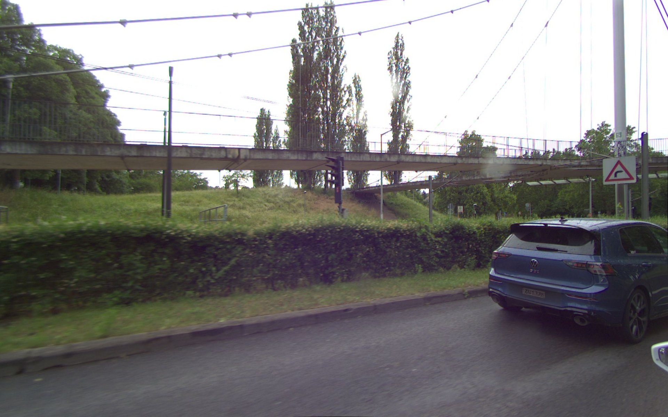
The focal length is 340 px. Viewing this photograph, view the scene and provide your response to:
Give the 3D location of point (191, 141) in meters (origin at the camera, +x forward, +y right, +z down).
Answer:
(15.11, -6.41, -2.93)

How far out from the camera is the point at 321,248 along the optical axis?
708 centimetres

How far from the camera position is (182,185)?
2162 inches

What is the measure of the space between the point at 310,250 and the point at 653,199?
77867mm

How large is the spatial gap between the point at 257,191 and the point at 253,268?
42.2 meters

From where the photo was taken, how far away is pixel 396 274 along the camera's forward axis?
807cm

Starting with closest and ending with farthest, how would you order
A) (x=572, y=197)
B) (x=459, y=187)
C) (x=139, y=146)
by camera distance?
(x=139, y=146) → (x=459, y=187) → (x=572, y=197)

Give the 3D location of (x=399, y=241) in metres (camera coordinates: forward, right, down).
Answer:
(8.18, 1.52, 0.70)

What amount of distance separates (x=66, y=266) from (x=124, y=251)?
743mm

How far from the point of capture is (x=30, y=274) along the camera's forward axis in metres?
5.24

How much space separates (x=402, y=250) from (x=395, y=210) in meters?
42.9

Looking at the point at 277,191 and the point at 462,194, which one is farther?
the point at 462,194

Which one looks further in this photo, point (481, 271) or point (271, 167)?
point (271, 167)

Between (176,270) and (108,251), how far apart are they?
104 centimetres

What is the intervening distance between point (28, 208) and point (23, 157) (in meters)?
21.5

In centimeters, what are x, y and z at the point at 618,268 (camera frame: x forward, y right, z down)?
(401, 329, 64)

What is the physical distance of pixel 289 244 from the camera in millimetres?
6800

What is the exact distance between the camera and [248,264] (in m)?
6.62

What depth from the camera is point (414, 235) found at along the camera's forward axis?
8216mm

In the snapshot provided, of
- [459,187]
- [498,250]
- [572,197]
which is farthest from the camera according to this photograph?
[572,197]

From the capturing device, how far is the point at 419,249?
851 centimetres

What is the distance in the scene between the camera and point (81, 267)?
5.06m

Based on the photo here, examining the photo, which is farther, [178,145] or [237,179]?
[237,179]
